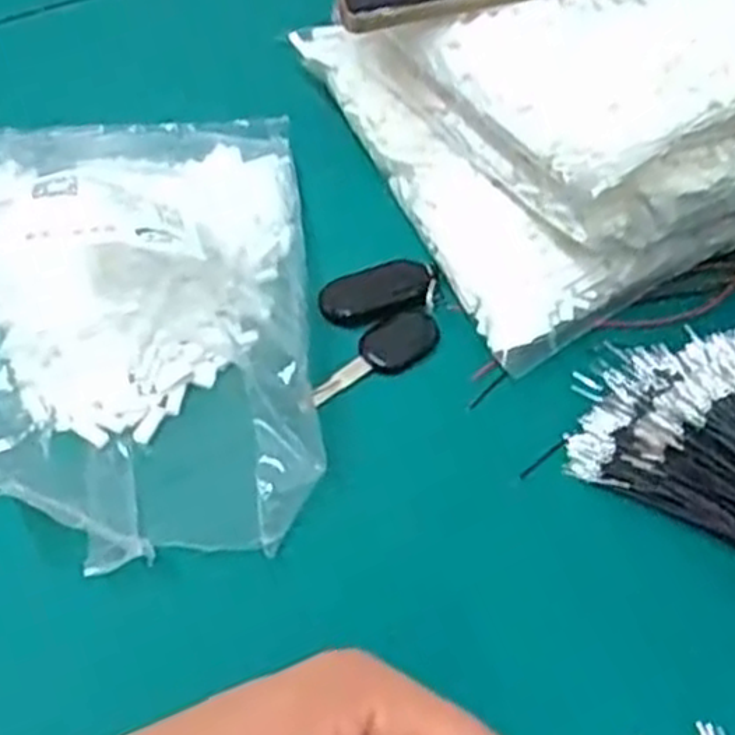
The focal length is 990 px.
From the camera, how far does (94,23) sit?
0.721 meters

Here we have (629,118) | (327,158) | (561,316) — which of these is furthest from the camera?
(327,158)

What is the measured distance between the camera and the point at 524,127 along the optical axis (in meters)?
0.424

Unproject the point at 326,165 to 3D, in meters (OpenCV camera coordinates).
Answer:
(-0.026, -0.127, 0.623)

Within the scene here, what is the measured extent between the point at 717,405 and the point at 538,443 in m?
0.093

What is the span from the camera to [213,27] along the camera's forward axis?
75.9 centimetres

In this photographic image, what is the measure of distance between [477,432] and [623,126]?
159 mm

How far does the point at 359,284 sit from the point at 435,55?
0.118 metres

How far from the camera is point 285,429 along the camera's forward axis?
43.0 cm

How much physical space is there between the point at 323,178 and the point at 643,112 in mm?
266

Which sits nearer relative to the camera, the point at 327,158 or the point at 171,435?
the point at 171,435

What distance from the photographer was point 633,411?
44.2 centimetres

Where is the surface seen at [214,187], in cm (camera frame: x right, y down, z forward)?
(-8.6, -10.1, 55.6)

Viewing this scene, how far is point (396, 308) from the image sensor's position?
1.630 ft

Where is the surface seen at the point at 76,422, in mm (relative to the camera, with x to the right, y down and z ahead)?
(-131, 25, 444)

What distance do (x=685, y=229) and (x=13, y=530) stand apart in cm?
78.8

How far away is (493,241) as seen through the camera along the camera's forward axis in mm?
495

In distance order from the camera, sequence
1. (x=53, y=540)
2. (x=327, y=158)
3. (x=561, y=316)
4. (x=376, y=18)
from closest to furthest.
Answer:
(x=376, y=18) < (x=561, y=316) < (x=327, y=158) < (x=53, y=540)

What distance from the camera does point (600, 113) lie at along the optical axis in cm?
40.4

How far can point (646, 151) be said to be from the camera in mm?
397

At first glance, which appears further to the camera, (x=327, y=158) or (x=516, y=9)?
(x=327, y=158)

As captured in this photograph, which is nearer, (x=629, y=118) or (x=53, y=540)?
(x=629, y=118)

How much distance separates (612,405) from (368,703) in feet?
0.842
